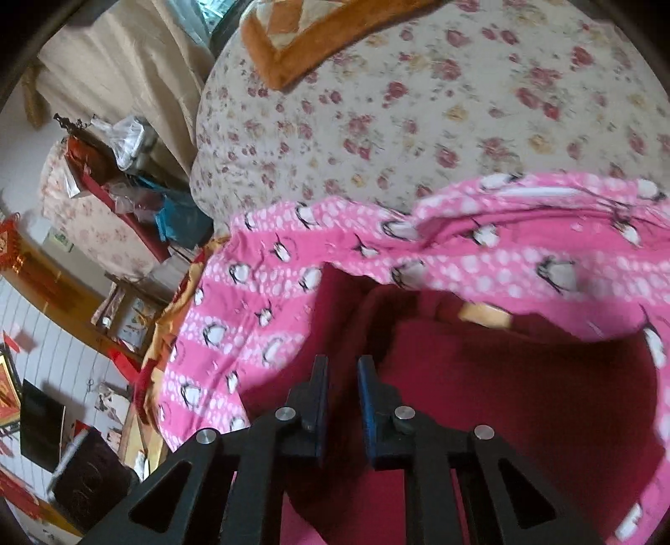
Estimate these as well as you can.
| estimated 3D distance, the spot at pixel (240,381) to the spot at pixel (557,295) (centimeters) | 48 |
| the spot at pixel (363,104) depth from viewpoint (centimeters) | 28 |
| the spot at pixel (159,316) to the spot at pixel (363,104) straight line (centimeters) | 150 |
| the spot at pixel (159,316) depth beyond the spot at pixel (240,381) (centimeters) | 83 |
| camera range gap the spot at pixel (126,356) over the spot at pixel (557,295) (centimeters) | 96 |
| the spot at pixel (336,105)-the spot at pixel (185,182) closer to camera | spot at pixel (336,105) |
